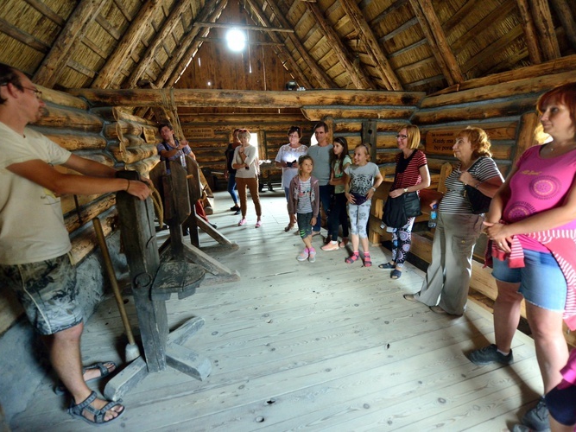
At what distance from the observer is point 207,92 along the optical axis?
17.9ft

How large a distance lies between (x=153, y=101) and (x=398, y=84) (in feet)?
18.2

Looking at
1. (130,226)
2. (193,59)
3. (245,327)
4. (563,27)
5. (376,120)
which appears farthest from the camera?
(193,59)

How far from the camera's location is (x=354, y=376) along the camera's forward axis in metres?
2.17

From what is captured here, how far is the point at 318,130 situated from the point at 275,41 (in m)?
7.47

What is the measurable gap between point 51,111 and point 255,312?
3637 mm

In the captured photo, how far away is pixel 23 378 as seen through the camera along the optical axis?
2.02 meters

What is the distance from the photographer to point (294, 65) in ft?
33.6

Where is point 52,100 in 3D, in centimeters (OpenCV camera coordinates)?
(-320, -156, 358)

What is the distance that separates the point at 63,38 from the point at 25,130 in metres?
2.56

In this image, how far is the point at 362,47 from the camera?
6385mm

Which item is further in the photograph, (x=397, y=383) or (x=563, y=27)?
(x=563, y=27)

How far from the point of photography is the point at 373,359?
232 centimetres

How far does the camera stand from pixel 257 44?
10706 millimetres

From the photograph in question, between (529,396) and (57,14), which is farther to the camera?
(57,14)

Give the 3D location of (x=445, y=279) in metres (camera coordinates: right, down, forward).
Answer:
(1.69, 0.68, 2.85)

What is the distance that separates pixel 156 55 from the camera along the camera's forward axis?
22.0ft

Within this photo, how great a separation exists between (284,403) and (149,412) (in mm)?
968

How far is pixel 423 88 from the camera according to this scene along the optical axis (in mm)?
6380

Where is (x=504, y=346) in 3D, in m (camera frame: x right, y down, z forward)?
(1.80, 1.08, 2.21)

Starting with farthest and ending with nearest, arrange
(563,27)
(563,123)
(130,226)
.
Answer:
(563,27), (130,226), (563,123)

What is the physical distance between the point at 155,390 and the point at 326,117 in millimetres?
5690
